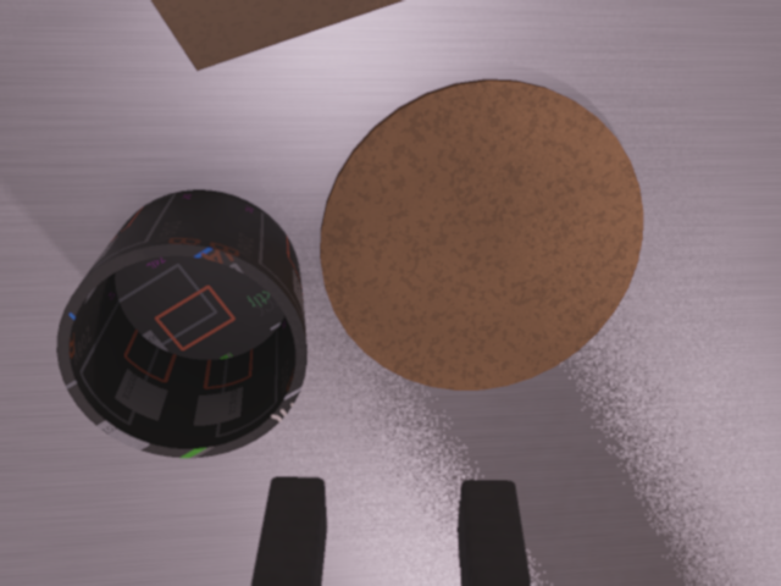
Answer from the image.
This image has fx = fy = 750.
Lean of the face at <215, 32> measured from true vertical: 42 degrees
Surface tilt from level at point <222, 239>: 89 degrees
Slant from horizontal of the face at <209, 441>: 88 degrees
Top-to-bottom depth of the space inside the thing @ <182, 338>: 0.039 m
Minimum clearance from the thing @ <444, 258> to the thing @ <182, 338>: 0.006 m
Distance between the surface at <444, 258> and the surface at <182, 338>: 0.074 m
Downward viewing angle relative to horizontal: 65 degrees
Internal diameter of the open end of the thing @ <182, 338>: 0.047 m
